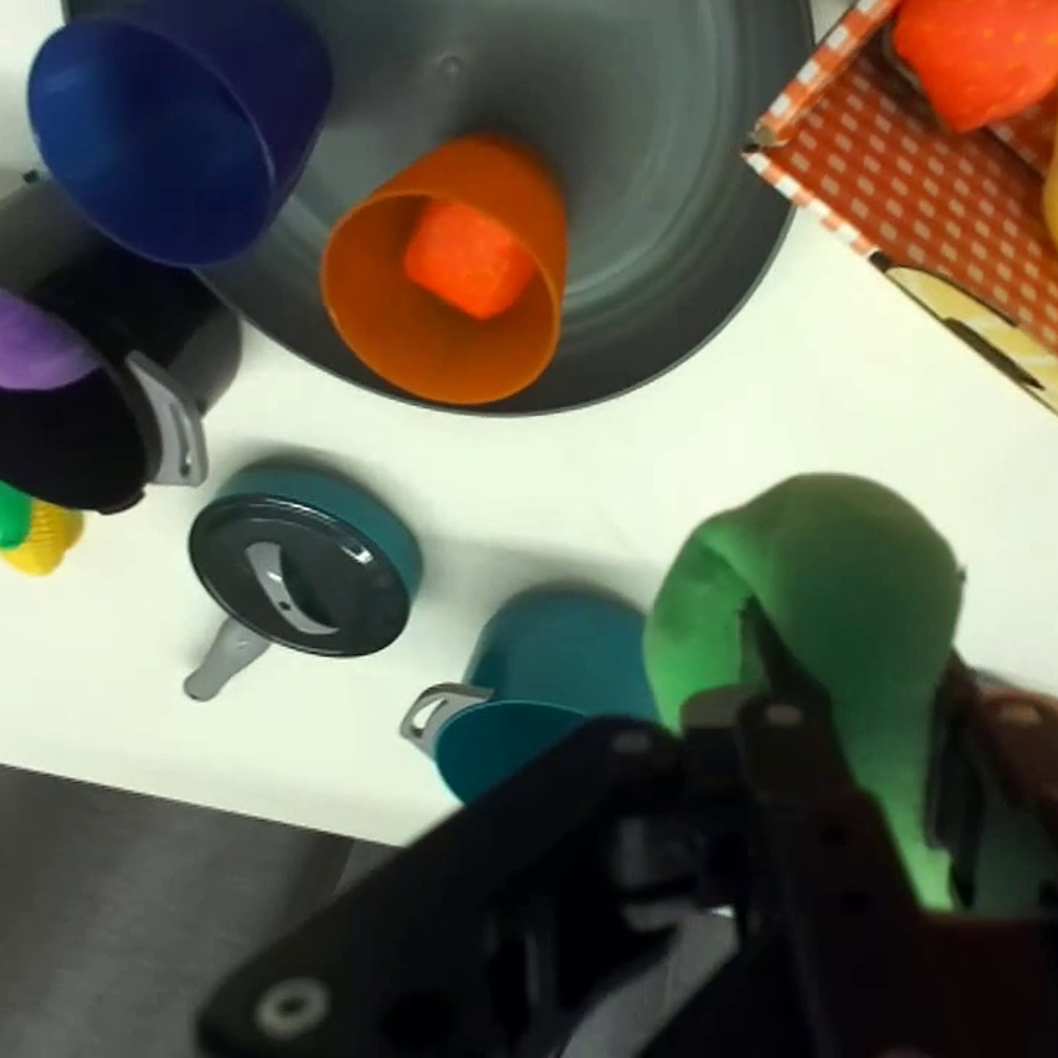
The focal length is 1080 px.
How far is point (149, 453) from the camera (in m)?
0.41
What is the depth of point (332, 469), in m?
0.52
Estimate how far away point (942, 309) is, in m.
0.29
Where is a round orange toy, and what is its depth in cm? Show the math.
Position in the image: (470, 266)
Endpoints: (416, 228), (524, 293)
Size in the image = sqrt((524 - 416)^2 + (293 - 228)^2) = 126 px
Actual size ≈ 4.3 cm
Depth = focal length * actual size / size in the image = 1080 * 4.3 / 126 = 36.9 cm
